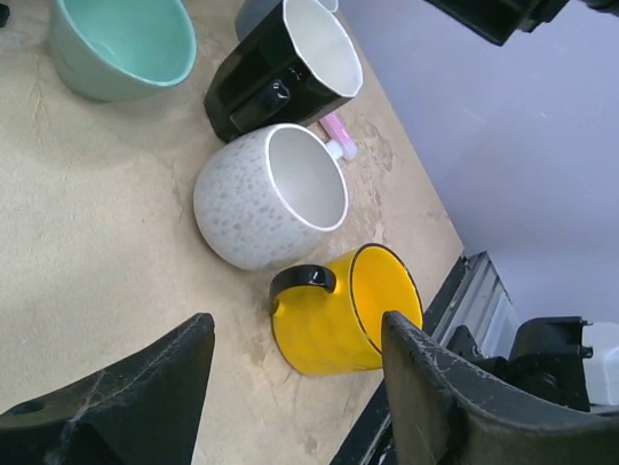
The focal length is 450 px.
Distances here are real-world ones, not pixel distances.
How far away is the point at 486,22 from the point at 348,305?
196mm

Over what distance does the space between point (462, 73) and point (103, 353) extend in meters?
0.594

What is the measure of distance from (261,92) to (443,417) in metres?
0.246

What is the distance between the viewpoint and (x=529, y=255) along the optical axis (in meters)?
0.677

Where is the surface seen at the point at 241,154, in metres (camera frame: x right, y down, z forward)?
(-0.042, -0.049, 0.283)

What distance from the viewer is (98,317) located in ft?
0.827

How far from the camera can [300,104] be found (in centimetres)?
31.6

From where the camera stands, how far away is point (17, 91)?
0.265 m

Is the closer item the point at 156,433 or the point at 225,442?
the point at 156,433

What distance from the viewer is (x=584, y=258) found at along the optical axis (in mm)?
637

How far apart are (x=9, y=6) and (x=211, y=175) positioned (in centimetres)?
15.9

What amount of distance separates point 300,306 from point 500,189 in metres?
0.472

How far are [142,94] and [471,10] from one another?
0.208m

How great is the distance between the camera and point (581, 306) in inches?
26.05

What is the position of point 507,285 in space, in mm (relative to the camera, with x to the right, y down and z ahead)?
(324, 87, 715)

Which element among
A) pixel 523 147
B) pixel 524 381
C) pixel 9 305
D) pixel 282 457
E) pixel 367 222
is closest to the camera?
pixel 9 305

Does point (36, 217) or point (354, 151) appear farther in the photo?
point (354, 151)

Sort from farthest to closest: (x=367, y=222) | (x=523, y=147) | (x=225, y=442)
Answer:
(x=523, y=147), (x=367, y=222), (x=225, y=442)

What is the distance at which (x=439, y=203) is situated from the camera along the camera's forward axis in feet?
2.207

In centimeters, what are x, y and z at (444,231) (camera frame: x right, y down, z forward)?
(19.9, -0.1, 65.0)

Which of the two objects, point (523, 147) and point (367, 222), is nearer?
point (367, 222)

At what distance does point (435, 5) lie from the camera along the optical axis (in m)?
0.276

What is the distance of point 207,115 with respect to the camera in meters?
0.373
